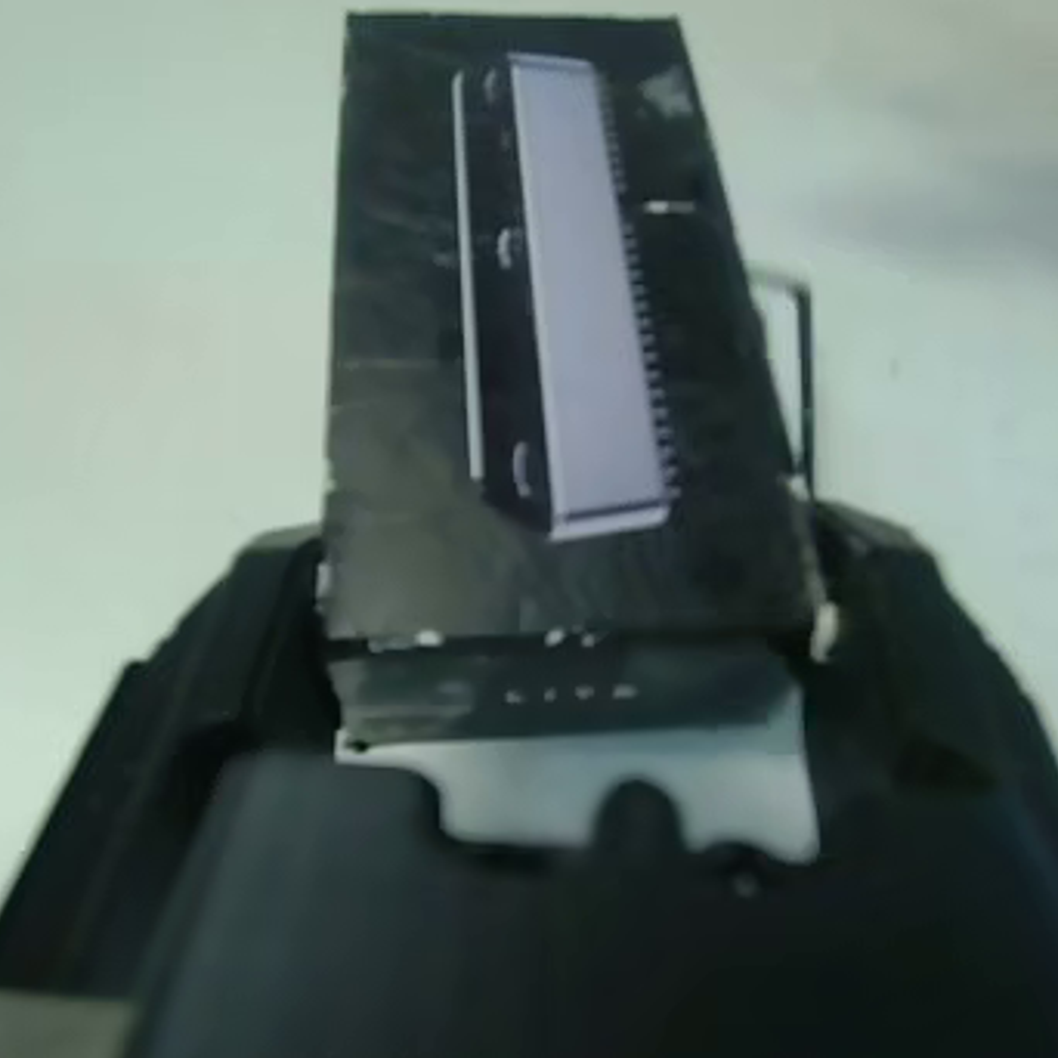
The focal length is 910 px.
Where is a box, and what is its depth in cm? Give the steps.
Location: (567, 530)
Edges: (332, 380), (768, 380)
Size in the image = 768 - 332 = 436 px
Physical size ≈ 4.9 cm
Depth = focal length × physical size / size in the image = 910 × 4.9 / 436 = 10.2 cm
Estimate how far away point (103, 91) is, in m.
0.245
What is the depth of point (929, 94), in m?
0.338
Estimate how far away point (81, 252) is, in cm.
20.8
